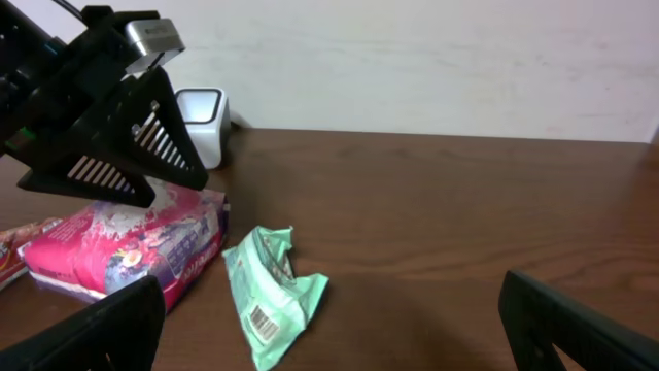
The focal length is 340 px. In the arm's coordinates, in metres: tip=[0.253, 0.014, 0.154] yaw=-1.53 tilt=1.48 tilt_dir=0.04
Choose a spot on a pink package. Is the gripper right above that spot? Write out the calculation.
Pink package: pixel (123, 247)
Going straight down, the gripper lands: below the picture
Error right in the picture ≈ -0.160 m
Error up in the picture ≈ 0.135 m
Picture right, in the arm's axes = (cos(yaw), sin(yaw)) = (cos(-1.53), sin(-1.53)) = (0.041, -0.999)
Picture up, in the arm's axes = (-sin(yaw), cos(yaw)) = (0.999, 0.041)
Move = error right × picture right + error up × picture up = -0.160 × (0.041, -0.999) + 0.135 × (0.999, 0.041) = (0.128, 0.165) m
Target = tip + move = (0.253, 0.014) + (0.128, 0.165) = (0.381, 0.179) m
Distance to move = √(0.128² + 0.165²) = 0.209 m
Lined up (within 0.02 m)? 0.209 ≥ 0.02, so no
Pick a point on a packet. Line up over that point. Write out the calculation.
Packet: pixel (270, 294)
Going straight down, the gripper lands: below the picture
Error right in the picture ≈ -0.042 m
Error up in the picture ≈ 0.108 m
Picture right, in the arm's axes = (cos(yaw), sin(yaw)) = (cos(-1.53), sin(-1.53)) = (0.041, -0.999)
Picture up, in the arm's axes = (-sin(yaw), cos(yaw)) = (0.999, 0.041)
Move = error right × picture right + error up × picture up = -0.042 × (0.041, -0.999) + 0.108 × (0.999, 0.041) = (0.106, 0.046) m
Target = tip + move = (0.253, 0.014) + (0.106, 0.046) = (0.359, 0.060) m
Distance to move = √(0.106² + 0.046²) = 0.116 m
Lined up before the move (within 0.02 m)? 0.116 ≥ 0.02, so no
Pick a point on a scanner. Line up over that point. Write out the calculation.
Scanner: pixel (201, 117)
Going straight down, the gripper lands: below the picture
Error right in the picture ≈ -0.185 m
Error up in the picture ≈ 0.402 m
Picture right, in the arm's axes = (cos(yaw), sin(yaw)) = (cos(-1.53), sin(-1.53)) = (0.041, -0.999)
Picture up, in the arm's axes = (-sin(yaw), cos(yaw)) = (0.999, 0.041)
Move = error right × picture right + error up × picture up = -0.185 × (0.041, -0.999) + 0.402 × (0.999, 0.041) = (0.394, 0.201) m
Target = tip + move = (0.253, 0.014) + (0.394, 0.201) = (0.647, 0.215) m
Distance to move = √(0.394² + 0.201²) = 0.442 m
Lined up before the move (within 0.02 m)? 0.442 ≥ 0.02, so no
